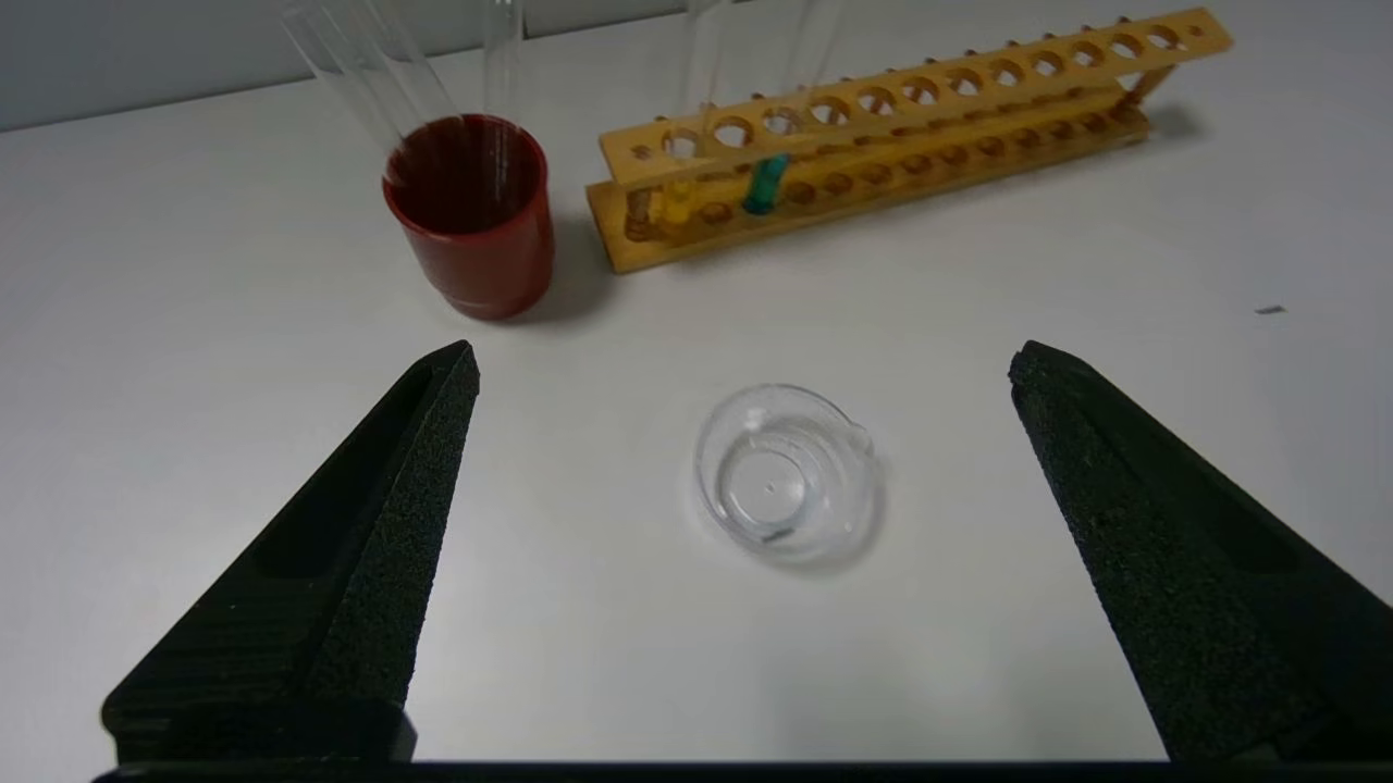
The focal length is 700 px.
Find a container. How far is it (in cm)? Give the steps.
Location: (787, 487)
Opposite edges: (694, 474), (882, 474)
Apparent span = 882 - 694 = 188 px
Real span ≈ 10.7 cm
Depth = focal length * real span / apparent span = 700 * 10.7 / 188 = 39.8 cm
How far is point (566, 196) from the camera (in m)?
0.466
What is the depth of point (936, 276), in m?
0.462
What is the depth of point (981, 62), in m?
0.419
